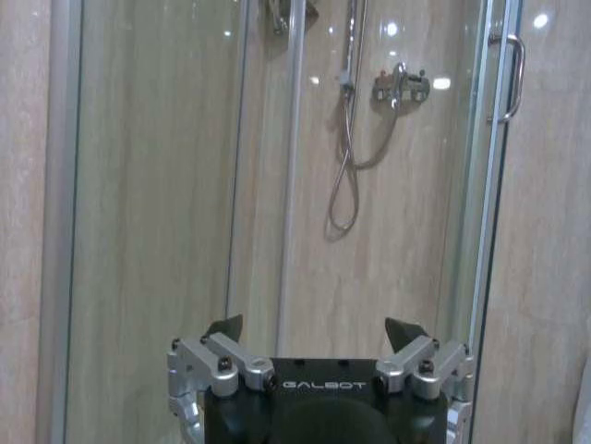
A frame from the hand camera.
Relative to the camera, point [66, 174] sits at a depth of 562 mm.
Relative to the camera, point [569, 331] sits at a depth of 963 mm.
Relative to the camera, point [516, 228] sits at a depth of 1015 mm.
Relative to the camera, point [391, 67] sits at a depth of 1145 mm.
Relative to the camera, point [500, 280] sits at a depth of 1018 mm.
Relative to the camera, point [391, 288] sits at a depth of 1122 mm.
